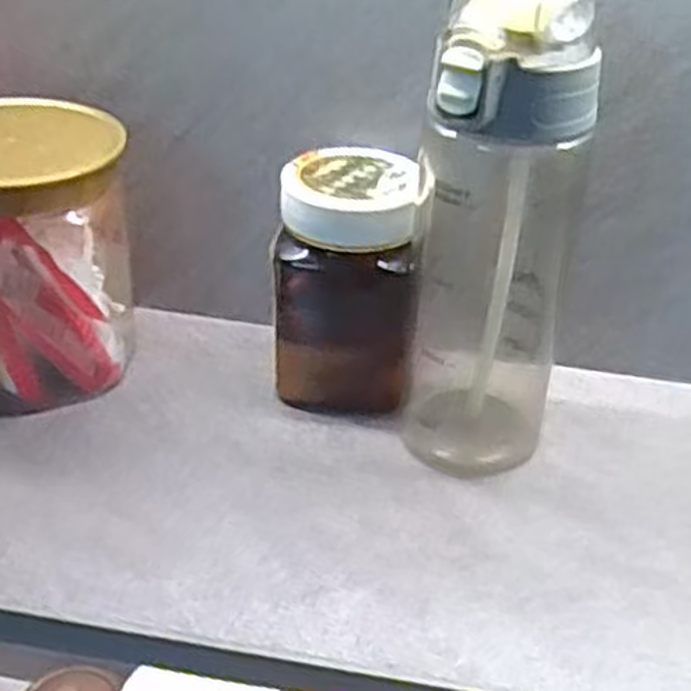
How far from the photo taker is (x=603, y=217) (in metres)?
0.474

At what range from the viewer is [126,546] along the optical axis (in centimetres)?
40.1

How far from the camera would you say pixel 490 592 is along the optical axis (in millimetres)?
384

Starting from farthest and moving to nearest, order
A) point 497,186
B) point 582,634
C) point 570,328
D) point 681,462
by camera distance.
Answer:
point 570,328 > point 681,462 > point 497,186 > point 582,634

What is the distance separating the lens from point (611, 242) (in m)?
0.480

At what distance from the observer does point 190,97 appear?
0.486 metres

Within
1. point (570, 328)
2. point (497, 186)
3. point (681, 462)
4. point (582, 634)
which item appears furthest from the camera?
point (570, 328)

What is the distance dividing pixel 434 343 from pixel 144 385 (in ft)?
0.522

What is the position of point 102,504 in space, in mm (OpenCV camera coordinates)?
(-106, 69, 421)

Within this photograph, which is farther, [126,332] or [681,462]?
[126,332]

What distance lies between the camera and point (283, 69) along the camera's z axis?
0.470 meters

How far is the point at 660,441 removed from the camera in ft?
1.532

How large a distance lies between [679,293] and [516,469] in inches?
5.11

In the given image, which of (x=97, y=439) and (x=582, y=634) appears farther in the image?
(x=97, y=439)

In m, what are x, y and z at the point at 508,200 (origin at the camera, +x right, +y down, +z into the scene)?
(0.071, -0.063, 0.416)

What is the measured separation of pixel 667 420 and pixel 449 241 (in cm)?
15.9

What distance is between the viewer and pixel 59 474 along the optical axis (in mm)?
435

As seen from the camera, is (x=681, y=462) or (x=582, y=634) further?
(x=681, y=462)

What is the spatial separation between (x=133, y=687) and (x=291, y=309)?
1.138ft

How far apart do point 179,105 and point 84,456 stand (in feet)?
0.591

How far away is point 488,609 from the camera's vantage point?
37.7cm

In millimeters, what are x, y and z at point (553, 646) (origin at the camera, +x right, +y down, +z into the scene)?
(79, 115, 362)

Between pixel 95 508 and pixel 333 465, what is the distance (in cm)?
10.7
